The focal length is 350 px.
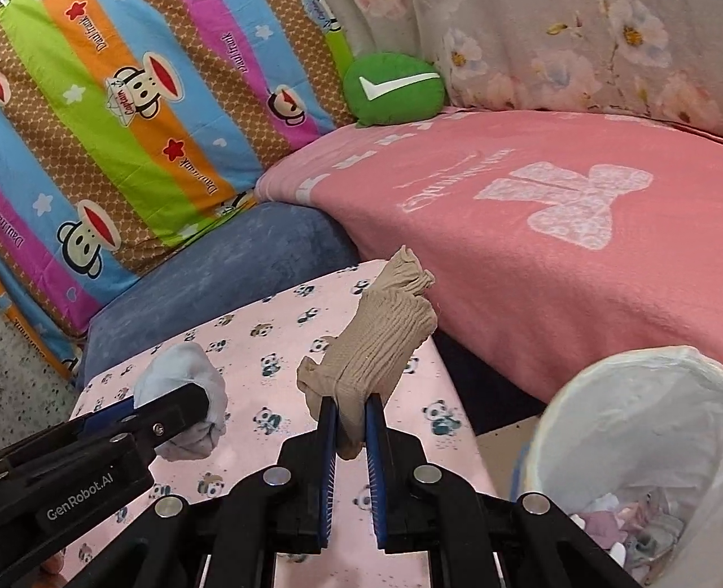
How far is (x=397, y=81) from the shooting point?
103.6cm

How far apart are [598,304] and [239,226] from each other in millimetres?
909

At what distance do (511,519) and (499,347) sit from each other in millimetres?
433

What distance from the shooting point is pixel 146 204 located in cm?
84.1

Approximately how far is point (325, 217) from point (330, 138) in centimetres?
45.4

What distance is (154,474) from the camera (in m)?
0.311

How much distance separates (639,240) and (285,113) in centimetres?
103.2

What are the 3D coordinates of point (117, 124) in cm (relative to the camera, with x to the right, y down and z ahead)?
(-65.1, -48.0, 69.6)

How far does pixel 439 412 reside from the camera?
0.279 m

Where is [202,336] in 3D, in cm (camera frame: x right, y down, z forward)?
(-25.0, 6.3, 51.1)

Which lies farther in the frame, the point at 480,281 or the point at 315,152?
the point at 315,152

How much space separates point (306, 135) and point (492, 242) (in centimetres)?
90.2

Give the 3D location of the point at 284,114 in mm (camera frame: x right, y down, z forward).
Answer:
(-241, -582, 1003)

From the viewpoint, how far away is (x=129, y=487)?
0.245 ft

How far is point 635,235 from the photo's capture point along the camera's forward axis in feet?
0.997

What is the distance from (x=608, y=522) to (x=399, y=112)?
1.195m

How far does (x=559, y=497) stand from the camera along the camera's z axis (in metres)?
0.312

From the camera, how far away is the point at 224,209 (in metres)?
1.028

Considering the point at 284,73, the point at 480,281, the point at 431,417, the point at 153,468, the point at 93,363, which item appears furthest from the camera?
the point at 284,73

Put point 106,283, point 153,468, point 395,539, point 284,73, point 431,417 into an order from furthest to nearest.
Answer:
point 284,73 → point 106,283 → point 153,468 → point 431,417 → point 395,539

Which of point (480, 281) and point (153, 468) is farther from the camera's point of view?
point (480, 281)

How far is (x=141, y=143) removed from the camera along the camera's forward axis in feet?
2.505

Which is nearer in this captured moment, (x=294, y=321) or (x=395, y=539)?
(x=395, y=539)
